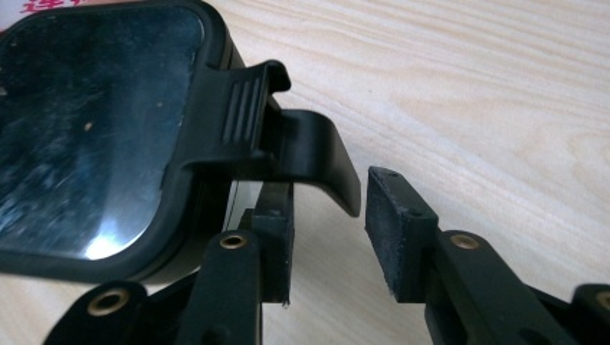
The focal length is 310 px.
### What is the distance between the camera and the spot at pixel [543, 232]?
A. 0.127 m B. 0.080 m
A.

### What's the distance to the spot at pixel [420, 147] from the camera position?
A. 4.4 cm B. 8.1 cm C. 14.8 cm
C.

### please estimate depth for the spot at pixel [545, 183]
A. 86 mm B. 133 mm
B.

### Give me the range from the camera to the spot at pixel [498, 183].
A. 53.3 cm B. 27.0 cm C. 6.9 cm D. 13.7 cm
D.

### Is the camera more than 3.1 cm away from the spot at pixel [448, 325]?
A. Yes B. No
A.

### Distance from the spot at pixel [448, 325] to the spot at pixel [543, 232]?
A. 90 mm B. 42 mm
A.

